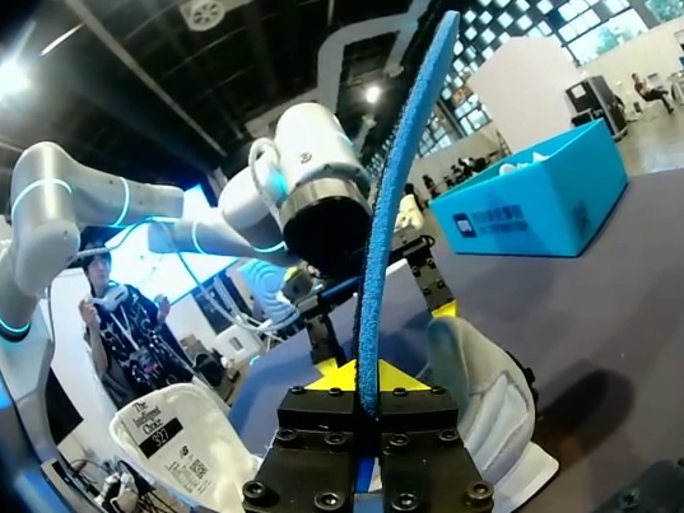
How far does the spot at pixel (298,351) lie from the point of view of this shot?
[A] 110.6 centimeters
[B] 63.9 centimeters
[B]
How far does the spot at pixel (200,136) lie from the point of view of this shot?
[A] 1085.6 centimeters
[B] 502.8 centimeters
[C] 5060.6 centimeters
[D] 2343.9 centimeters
[B]
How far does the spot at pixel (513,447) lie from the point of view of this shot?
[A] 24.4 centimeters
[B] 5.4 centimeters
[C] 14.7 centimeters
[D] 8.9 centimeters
[D]
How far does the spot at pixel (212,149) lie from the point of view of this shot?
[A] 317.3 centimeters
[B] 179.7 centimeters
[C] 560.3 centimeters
[C]
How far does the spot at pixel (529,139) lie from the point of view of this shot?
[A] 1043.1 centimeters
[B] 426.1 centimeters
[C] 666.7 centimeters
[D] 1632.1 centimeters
[B]
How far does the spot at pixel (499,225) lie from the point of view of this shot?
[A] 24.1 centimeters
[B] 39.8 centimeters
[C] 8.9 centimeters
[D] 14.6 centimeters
[B]
